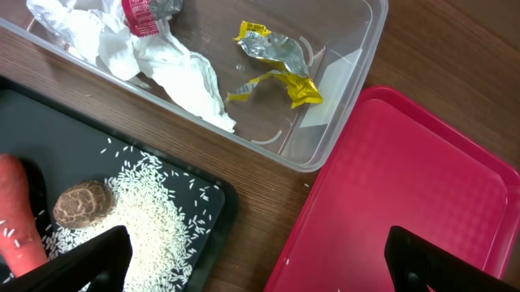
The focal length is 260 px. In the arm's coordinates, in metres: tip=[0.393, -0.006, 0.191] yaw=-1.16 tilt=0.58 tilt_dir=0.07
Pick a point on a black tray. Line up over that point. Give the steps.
Black tray: at (53, 137)
Going straight down, the gripper lands at: (219, 192)
Error right in the image ≈ -0.165 m
Error up in the image ≈ 0.054 m
Image right, in the arm's axes = (cos(yaw), sin(yaw)) = (cos(-1.16), sin(-1.16)) = (0.399, -0.917)
Image up, in the arm's axes = (-sin(yaw), cos(yaw)) = (0.917, 0.399)
Move = error right × image right + error up × image up = -0.165 × (0.399, -0.917) + 0.054 × (0.917, 0.399) = (-0.016, 0.173) m
Target = tip + move = (0.393, -0.006) + (-0.016, 0.173) = (0.377, 0.167) m
Distance to move = √((-0.016)² + 0.173²) = 0.174 m
Lined up to begin with (within 0.02 m)? 0.174 ≥ 0.02, so no
